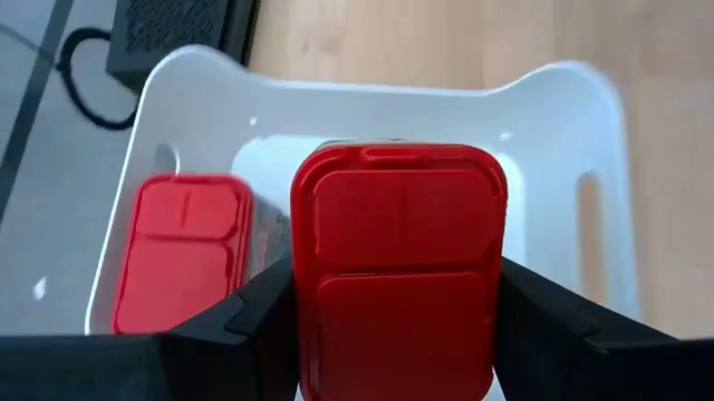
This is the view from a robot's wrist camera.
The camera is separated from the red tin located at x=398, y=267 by 7.8 centimetres.
